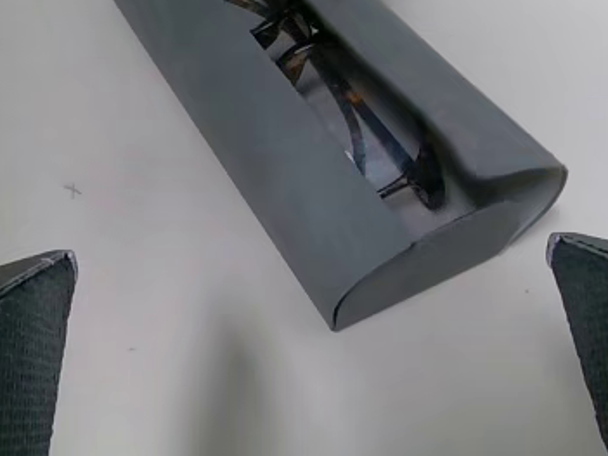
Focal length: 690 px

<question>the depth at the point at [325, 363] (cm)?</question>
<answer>~16.6 centimeters</answer>
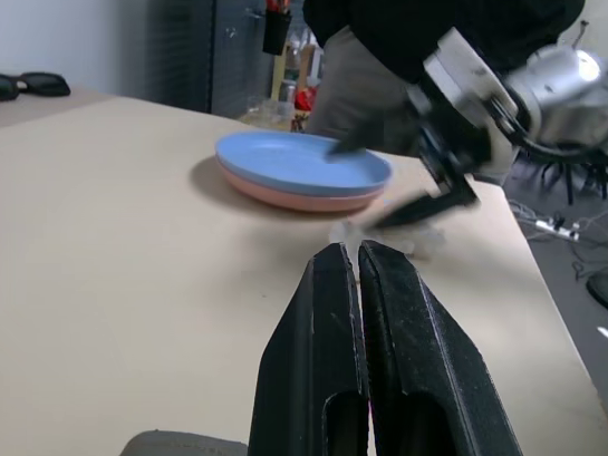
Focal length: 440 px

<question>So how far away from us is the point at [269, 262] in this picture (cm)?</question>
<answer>~33.7 centimeters</answer>
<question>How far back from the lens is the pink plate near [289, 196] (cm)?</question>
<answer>~40.9 centimeters</answer>
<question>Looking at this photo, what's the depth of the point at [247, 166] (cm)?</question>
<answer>~47.9 centimeters</answer>
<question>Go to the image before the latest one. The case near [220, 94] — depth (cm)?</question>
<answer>~18.8 centimeters</answer>
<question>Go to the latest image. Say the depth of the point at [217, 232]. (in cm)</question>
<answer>~36.7 centimeters</answer>
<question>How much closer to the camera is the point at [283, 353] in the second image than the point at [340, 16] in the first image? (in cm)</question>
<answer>13.4 centimeters</answer>
